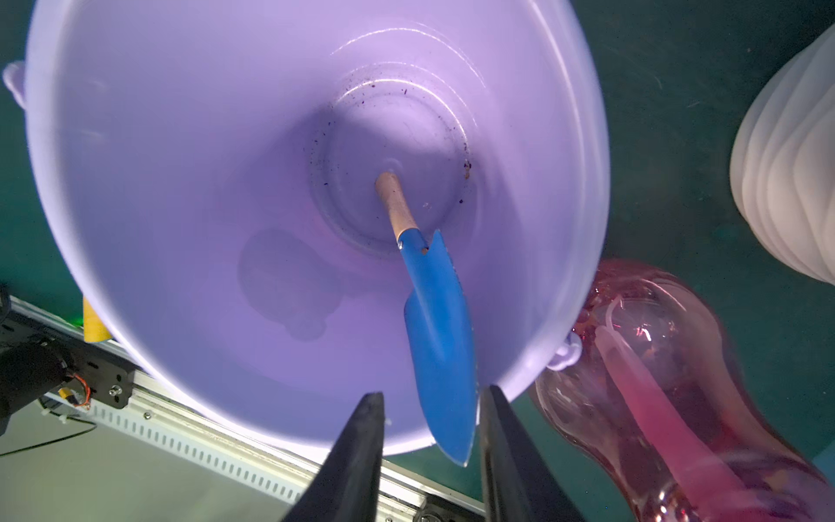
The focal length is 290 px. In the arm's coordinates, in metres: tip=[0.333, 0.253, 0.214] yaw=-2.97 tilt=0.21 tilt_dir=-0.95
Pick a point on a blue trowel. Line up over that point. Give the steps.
Blue trowel: pixel (439, 390)
Going straight down, the gripper lands at: (439, 242)
Error right in the picture ≈ 0.006 m
Error up in the picture ≈ -0.013 m
Picture right, in the arm's axes = (cos(yaw), sin(yaw)) = (cos(-2.97), sin(-2.97)) = (-0.985, -0.171)
Picture up, in the arm's axes = (-sin(yaw), cos(yaw)) = (0.171, -0.985)
Move = error right × picture right + error up × picture up = 0.006 × (-0.985, -0.171) + (-0.013) × (0.171, -0.985) = (-0.008, 0.012) m
Goal = tip + move = (0.333, 0.253) + (-0.008, 0.012) = (0.325, 0.265) m
Distance to move = √((-0.008)² + 0.012²) = 0.014 m
Lined up to begin with (within 0.02 m)? 0.014 < 0.02, so yes
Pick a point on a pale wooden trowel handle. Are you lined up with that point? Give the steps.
Pale wooden trowel handle: pixel (389, 191)
Going straight down, the gripper lands at: (439, 242)
Error right in the picture ≈ -0.041 m
Error up in the picture ≈ 0.049 m
Picture right, in the arm's axes = (cos(yaw), sin(yaw)) = (cos(-2.97), sin(-2.97)) = (-0.985, -0.171)
Picture up, in the arm's axes = (-sin(yaw), cos(yaw)) = (0.171, -0.985)
Move = error right × picture right + error up × picture up = -0.041 × (-0.985, -0.171) + 0.049 × (0.171, -0.985) = (0.049, -0.041) m
Goal = tip + move = (0.333, 0.253) + (0.049, -0.041) = (0.382, 0.212) m
Distance to move = √(0.049² + (-0.041)²) = 0.064 m
Lined up (within 0.02 m)? 0.064 ≥ 0.02, so no
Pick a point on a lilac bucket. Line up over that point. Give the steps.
Lilac bucket: pixel (218, 122)
Going straight down, the gripper lands at: (439, 242)
Error right in the picture ≈ -0.118 m
Error up in the picture ≈ 0.090 m
Picture right, in the arm's axes = (cos(yaw), sin(yaw)) = (cos(-2.97), sin(-2.97)) = (-0.985, -0.171)
Picture up, in the arm's axes = (-sin(yaw), cos(yaw)) = (0.171, -0.985)
Move = error right × picture right + error up × picture up = -0.118 × (-0.985, -0.171) + 0.090 × (0.171, -0.985) = (0.132, -0.068) m
Goal = tip + move = (0.333, 0.253) + (0.132, -0.068) = (0.465, 0.185) m
Distance to move = √(0.132² + (-0.068)²) = 0.148 m
Lined up to begin with (within 0.02 m)? 0.148 ≥ 0.02, so no
